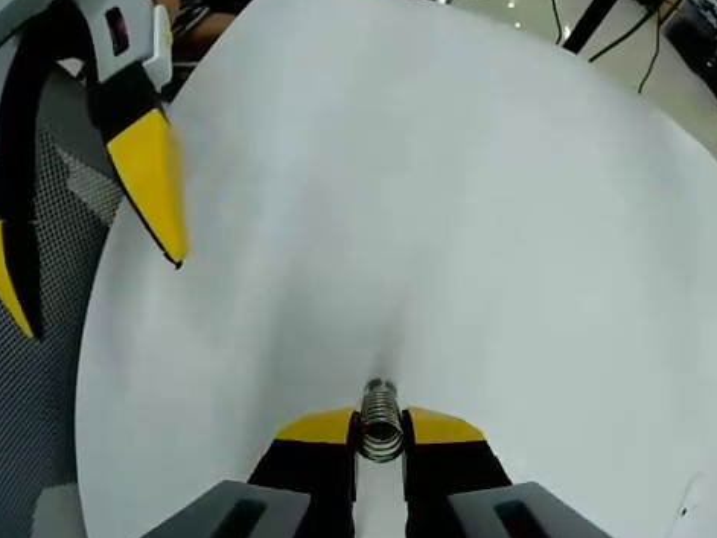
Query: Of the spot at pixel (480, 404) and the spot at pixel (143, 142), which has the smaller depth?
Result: The spot at pixel (143, 142)
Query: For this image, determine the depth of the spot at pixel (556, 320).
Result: 0.171 meters
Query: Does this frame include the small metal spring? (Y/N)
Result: Y
